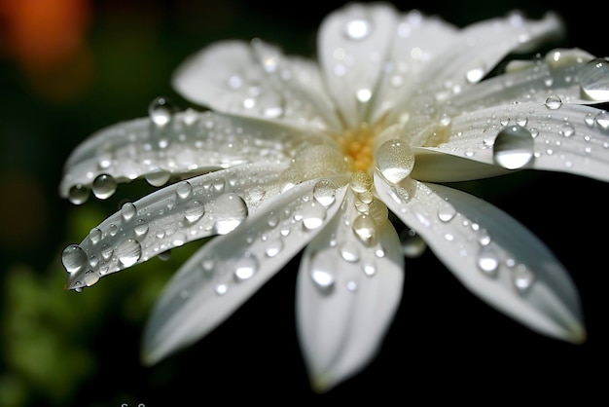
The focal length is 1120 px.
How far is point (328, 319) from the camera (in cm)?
9.6
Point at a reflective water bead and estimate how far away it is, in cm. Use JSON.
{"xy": [514, 147], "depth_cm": 10.4}
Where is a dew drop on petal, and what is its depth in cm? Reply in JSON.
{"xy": [395, 160], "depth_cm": 11.1}
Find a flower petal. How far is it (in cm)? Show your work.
Location: (170, 151)
Edges: (65, 168), (301, 129)
Span in the image = √((301 - 65)² + (168 - 129)²) = 239 px
True span ≈ 2.6 cm
Depth = focal length × true span / span in the image = 1120 × 2.6 / 239 = 12.2 cm
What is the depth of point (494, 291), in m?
0.09
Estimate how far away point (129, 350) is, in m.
0.13
